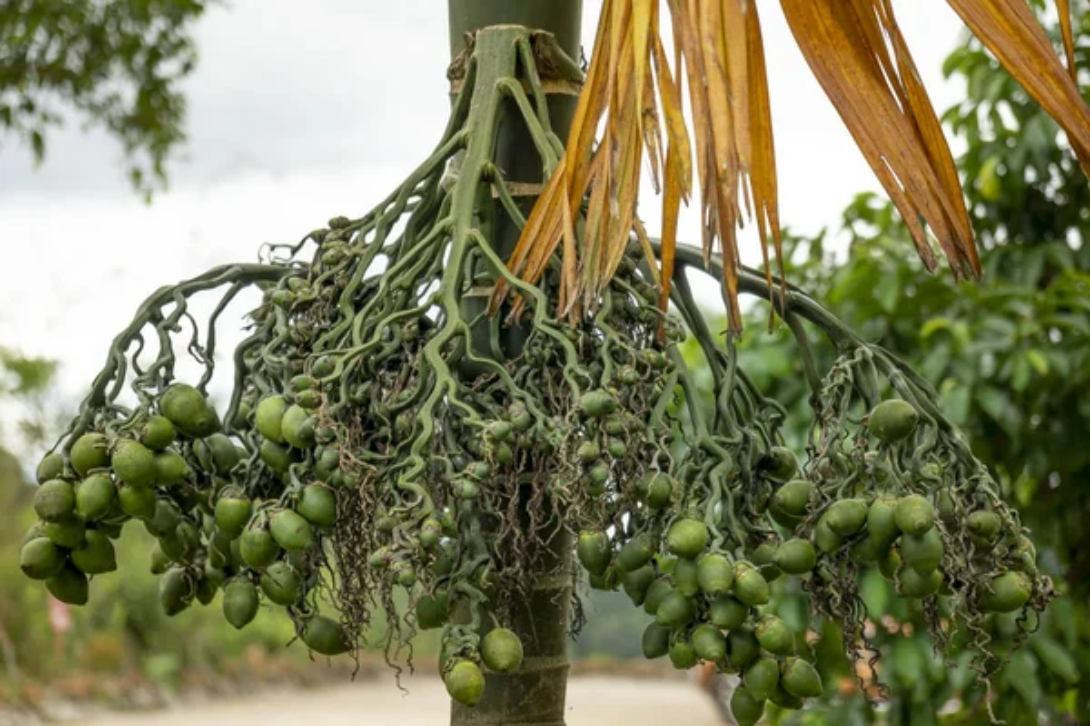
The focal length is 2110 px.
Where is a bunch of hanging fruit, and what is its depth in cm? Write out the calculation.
Position in the image: (515, 451)
Edge pixels: (86, 400), (1016, 516)
Apparent size = sqrt((1016 - 86)**2 + (516 - 400)**2) = 937 px
True size ~ 82.0 cm
Distance = focal length * true size / apparent size = 2110 * 82.0 / 937 = 184.7 cm
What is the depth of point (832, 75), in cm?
179.0
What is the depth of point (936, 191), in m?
1.805
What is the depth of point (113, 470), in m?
1.868
